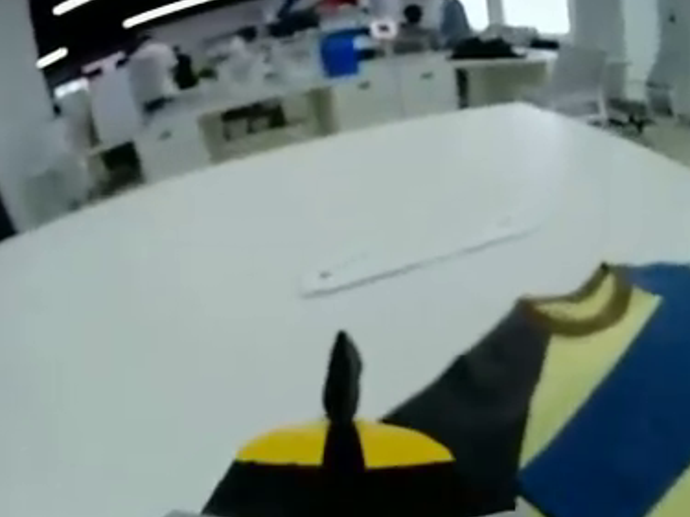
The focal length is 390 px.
Query: camera to the spot at 492,470 distance pls
Use a full sentence.
Result: In this image, the depth of the spot at 492,470 is roughly 0.201 m.
Query: From this vantage point, how far off is the spot at 39,92? Use a full sentence.
Result: The spot at 39,92 is at a depth of 2.226 m.
Query: How far is the spot at 400,280 from the thin pale strip seen at 418,256? Use a full sentence.
Result: The 3D distance between the spot at 400,280 and the thin pale strip seen at 418,256 comes to 0.045 m.
Query: Need depth of the spot at 300,203 from the camera. Use a full sentence.
Result: In camera coordinates, the spot at 300,203 has a depth of 0.620 m.
Query: Which object has the greater depth, the spot at 400,280 or the spot at 549,313? Use a full sentence.
Result: Between the spot at 400,280 and the spot at 549,313, the greater distance from the camera belongs to the spot at 400,280.
Query: the depth at the spot at 297,0? Use a full sentence.
Result: The distance from the camera to the spot at 297,0 is 4.898 m.
Query: Is the gap between the camera and the thin pale strip seen at 418,256 smaller than 0.29 m?
Result: No
